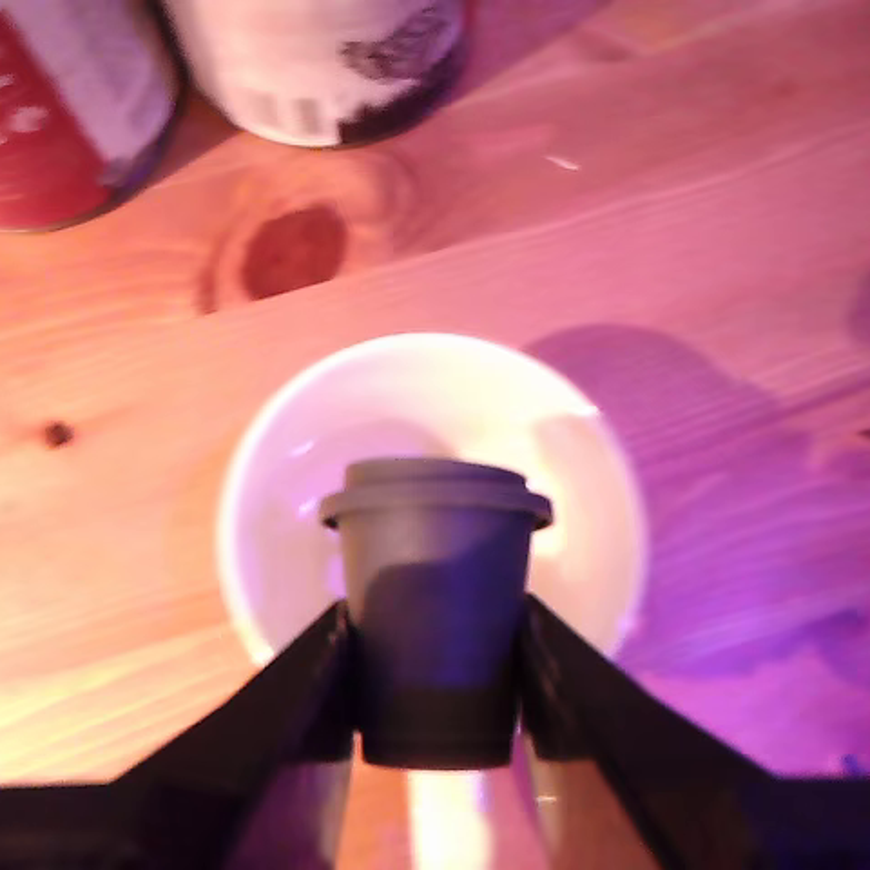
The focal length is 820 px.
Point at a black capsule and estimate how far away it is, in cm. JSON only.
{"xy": [435, 608], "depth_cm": 10.8}
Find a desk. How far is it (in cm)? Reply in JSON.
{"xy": [758, 234], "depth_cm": 26.3}
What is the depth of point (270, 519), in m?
0.18
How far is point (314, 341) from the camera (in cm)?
25.8
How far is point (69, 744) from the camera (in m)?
0.23
